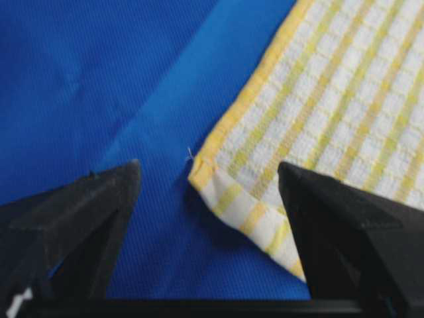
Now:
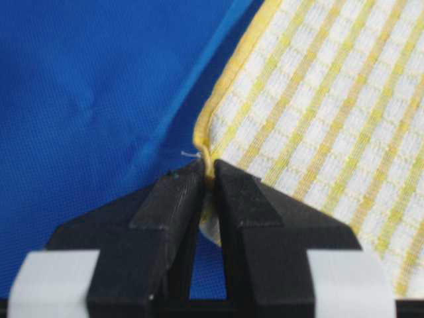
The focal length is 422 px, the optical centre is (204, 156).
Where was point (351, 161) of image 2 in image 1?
[378, 166]
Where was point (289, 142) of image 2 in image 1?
[317, 144]
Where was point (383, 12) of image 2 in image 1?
[408, 21]
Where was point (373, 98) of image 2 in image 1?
[398, 105]
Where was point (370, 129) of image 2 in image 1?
[396, 134]
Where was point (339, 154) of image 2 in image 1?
[366, 159]
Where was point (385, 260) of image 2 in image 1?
hidden
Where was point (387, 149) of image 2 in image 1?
[414, 155]
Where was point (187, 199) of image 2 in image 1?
on the gripper
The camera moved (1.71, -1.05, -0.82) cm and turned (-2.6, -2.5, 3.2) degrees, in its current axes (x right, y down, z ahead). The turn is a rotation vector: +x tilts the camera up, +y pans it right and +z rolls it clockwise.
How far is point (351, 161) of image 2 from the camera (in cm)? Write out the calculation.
Match in image 1: (378, 166)
Lens distortion: small
With the camera's turn undone = (378, 166) rotated by (2.6, 2.5, -3.2) degrees = (400, 136)
Parallax in x = 400 - 351 = 49 px
Pixels from centre = 400 - 204 = 196 px
Depth = (focal length · move right - pixels from centre · move ahead) / parallax = (422 · 1.71 - 196 · (-0.82)) / 49 = (721.62 - (-160.72)) / 49 = 882.34 / 49 = 18.0 cm
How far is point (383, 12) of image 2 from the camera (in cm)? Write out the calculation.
Match in image 1: (408, 21)
Lens distortion: small
With the camera's turn undone = (408, 21) rotated by (2.6, 2.5, -3.2) degrees = (426, -16)
Parallax in x = 426 - 383 = 43 px
Pixels from centre = 426 - 204 = 222 px
Depth = (focal length · move right - pixels from centre · move ahead) / parallax = (422 · 1.71 - 222 · (-0.82)) / 43 = (721.62 - (-182.04)) / 43 = 903.66 / 43 = 21.0 cm
